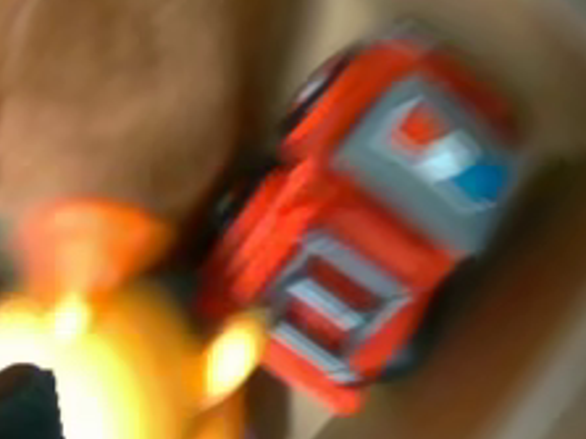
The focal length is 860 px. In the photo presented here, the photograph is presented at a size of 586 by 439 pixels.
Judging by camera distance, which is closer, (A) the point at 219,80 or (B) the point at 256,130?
(A) the point at 219,80

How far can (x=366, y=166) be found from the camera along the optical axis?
0.212 meters

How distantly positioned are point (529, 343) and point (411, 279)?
3.7cm

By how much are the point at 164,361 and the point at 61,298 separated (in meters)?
0.028

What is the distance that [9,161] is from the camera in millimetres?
181

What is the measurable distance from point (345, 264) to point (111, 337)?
0.058 metres

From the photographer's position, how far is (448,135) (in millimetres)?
213

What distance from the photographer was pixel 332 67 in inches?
9.28

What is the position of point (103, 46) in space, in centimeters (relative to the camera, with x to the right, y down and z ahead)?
(-3.9, -3.6, 18.0)

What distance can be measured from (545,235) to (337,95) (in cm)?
6.7

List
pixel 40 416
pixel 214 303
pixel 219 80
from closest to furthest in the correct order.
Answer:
pixel 40 416, pixel 219 80, pixel 214 303

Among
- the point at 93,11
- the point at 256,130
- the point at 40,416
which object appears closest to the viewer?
the point at 40,416

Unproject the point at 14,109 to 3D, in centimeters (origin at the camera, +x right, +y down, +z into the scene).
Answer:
(-5.5, -2.3, 17.6)

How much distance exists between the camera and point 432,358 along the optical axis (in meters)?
0.233

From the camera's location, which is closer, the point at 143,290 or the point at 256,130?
the point at 143,290

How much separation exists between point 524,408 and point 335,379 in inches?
2.25

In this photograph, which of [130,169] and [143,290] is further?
[143,290]

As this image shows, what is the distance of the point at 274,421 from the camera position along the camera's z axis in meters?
0.270

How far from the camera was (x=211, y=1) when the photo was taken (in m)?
0.197

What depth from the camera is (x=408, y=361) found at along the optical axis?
0.780 ft

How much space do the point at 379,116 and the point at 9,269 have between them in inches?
4.72

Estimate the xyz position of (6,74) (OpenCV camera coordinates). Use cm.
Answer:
(-5.7, -2.9, 17.5)

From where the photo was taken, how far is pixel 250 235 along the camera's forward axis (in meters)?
0.222
